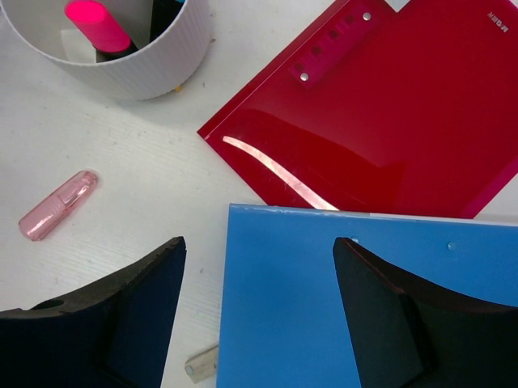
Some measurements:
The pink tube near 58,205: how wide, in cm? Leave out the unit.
3
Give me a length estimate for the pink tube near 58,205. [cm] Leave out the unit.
9
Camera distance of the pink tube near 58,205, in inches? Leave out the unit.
12
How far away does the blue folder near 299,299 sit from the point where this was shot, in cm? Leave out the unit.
28
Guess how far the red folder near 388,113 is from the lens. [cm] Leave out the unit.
31
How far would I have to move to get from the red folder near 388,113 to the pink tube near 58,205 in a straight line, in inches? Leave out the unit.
13
